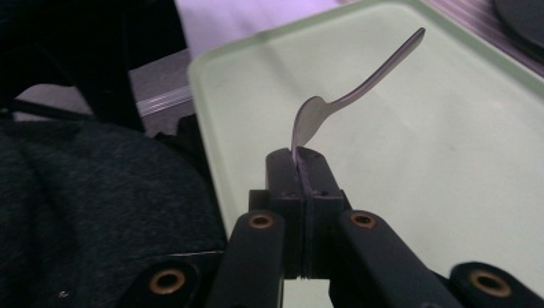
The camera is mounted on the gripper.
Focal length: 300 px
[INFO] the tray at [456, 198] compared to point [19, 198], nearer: point [19, 198]
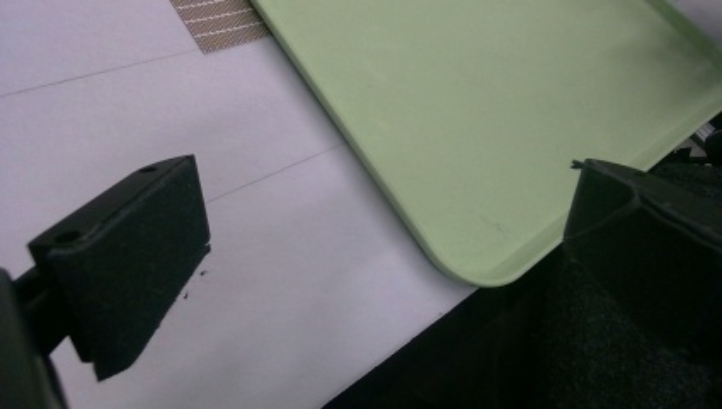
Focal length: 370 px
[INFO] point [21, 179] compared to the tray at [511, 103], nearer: point [21, 179]
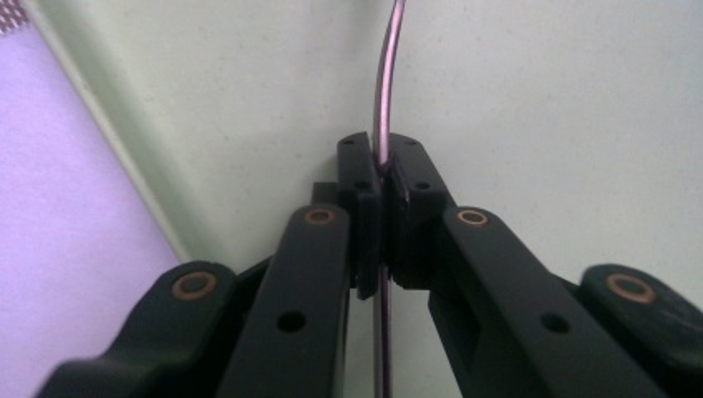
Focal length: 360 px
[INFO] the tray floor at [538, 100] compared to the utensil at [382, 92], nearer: utensil
